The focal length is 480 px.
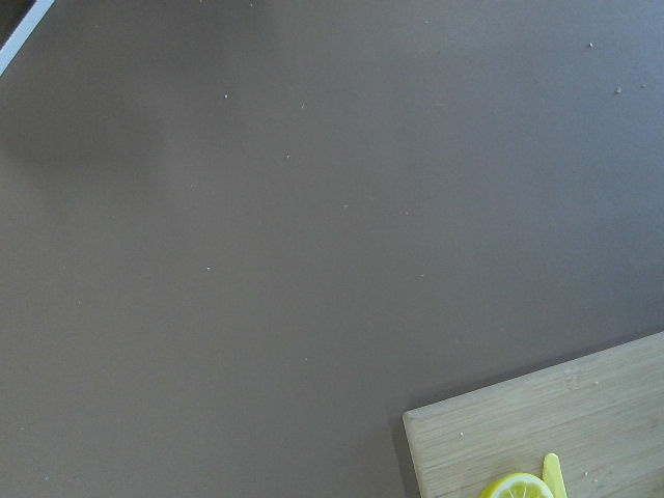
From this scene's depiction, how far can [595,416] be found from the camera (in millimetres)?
389

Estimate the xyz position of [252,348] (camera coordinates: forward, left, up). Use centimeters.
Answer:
(35.5, 5.9, -7.1)

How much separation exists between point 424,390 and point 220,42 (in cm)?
31.1

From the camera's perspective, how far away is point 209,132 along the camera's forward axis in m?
0.361

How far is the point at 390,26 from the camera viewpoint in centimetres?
39.4

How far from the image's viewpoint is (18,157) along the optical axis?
13.19 inches

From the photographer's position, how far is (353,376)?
0.368 meters

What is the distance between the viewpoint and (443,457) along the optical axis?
0.359 m

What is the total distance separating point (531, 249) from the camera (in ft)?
1.323

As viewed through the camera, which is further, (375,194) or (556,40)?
(556,40)

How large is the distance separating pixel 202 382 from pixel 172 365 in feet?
0.080

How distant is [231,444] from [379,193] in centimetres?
21.8

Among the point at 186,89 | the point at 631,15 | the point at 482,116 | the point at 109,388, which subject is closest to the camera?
the point at 109,388

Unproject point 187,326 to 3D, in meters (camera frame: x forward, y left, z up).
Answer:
(0.348, 0.105, -0.054)

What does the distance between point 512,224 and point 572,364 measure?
0.406ft

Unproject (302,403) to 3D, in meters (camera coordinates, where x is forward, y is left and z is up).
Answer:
(0.359, 0.022, -0.112)

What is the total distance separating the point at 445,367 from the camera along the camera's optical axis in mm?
381

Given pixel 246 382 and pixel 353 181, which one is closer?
pixel 246 382

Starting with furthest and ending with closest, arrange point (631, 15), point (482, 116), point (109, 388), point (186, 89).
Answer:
1. point (631, 15)
2. point (482, 116)
3. point (186, 89)
4. point (109, 388)

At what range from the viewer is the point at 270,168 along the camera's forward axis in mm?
367

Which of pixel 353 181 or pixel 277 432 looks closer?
pixel 277 432

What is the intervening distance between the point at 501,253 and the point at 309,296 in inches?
6.42

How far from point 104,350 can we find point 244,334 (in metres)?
0.096
